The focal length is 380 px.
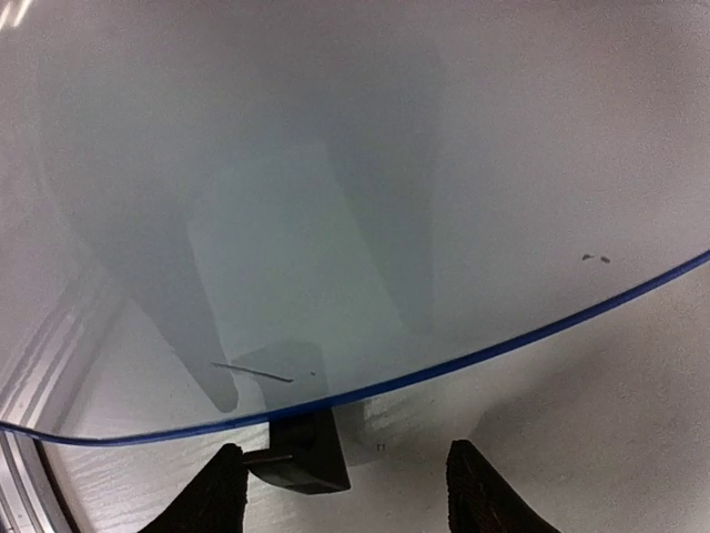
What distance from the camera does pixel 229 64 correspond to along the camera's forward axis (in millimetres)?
135

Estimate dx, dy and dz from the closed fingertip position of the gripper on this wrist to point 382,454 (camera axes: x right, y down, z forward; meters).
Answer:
(0.008, 0.002, 0.006)

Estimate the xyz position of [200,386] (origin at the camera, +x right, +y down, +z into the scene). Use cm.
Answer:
(-4.8, 3.9, 11.5)

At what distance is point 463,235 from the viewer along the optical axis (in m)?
0.11

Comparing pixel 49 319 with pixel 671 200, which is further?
pixel 49 319

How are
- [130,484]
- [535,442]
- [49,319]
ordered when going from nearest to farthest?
1. [535,442]
2. [130,484]
3. [49,319]

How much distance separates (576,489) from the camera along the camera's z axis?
3.40 inches

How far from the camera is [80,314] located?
131 mm

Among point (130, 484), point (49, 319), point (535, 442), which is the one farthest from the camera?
point (49, 319)

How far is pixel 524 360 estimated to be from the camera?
97mm

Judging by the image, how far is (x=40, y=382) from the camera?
5.18 inches

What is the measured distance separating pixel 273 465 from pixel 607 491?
0.326 ft

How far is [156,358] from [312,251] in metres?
0.07

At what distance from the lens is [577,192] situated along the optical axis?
0.331ft

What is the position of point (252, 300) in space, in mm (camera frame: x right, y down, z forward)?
(-29, 10, 116)

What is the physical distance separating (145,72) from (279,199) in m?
0.10

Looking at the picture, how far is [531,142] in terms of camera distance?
4.18 inches

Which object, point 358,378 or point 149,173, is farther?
point 149,173

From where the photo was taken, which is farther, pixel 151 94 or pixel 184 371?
pixel 151 94

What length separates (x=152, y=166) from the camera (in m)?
0.13

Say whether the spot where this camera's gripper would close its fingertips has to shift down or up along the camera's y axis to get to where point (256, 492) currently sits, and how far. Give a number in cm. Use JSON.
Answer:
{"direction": "down", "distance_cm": 2.0}

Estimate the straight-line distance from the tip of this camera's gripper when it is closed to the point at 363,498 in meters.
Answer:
0.02

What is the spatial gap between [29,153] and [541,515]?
287 mm

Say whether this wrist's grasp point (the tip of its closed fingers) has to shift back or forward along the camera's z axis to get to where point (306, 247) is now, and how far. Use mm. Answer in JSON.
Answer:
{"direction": "forward", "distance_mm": 21}

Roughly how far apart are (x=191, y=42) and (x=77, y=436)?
18.0 cm

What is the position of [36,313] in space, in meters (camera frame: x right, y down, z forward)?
(-0.146, 0.022, 0.138)

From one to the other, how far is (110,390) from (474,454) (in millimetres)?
128
